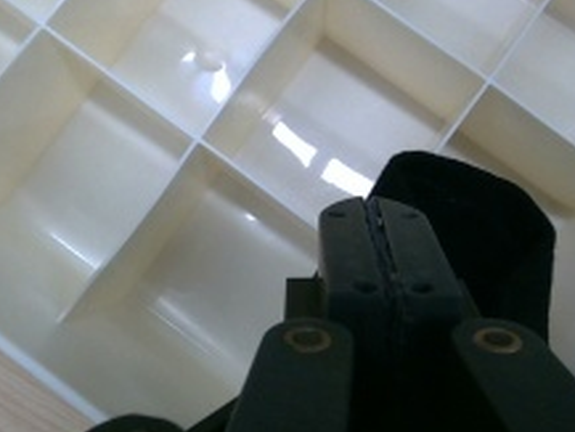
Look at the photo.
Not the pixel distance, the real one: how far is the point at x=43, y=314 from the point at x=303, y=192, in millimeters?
It comes to 94 mm.
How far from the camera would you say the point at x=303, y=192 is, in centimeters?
20.9 cm from the camera.
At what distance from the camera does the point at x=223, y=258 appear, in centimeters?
The point at x=223, y=258 sits about 20.9 cm away.
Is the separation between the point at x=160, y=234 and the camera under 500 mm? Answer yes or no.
yes
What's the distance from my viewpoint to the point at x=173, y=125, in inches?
The point at x=173, y=125 sits about 6.7 in away.
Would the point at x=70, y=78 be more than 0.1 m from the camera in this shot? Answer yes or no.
yes
